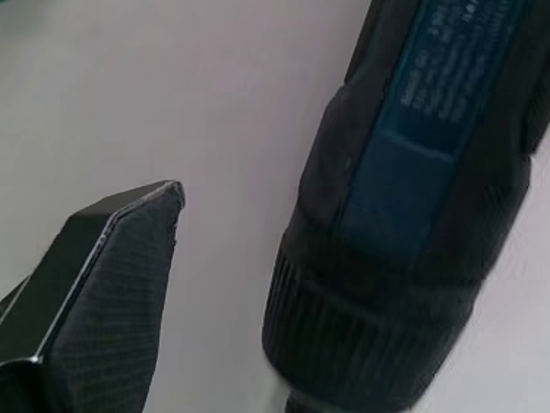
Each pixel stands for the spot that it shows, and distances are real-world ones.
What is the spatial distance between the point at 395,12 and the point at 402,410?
0.073 metres

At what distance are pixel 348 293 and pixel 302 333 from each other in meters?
0.013

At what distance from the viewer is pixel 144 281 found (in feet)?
0.292

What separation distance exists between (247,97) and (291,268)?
1.47 inches

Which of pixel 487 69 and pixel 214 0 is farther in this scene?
pixel 214 0

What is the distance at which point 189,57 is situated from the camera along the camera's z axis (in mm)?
119

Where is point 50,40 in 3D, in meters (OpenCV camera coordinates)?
(-0.047, -0.035, 0.122)

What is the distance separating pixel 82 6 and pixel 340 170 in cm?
6.4

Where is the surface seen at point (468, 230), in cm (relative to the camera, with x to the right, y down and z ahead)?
(3.2, 0.4, 9.2)

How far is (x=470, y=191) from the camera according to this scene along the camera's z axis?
0.292 feet

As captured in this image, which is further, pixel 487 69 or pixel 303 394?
pixel 303 394

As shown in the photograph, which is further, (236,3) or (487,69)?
(236,3)

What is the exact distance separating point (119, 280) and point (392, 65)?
2.03 inches

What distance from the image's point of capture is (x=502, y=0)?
0.080 metres

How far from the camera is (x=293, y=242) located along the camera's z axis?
0.108 metres

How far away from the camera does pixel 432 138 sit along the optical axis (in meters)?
0.088

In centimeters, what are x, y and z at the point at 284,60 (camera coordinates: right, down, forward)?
(0.2, -3.0, 11.6)

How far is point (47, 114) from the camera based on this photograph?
128 mm

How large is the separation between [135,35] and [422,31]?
6.2cm

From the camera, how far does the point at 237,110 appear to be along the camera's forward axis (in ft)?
0.395

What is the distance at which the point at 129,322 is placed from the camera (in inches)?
3.23
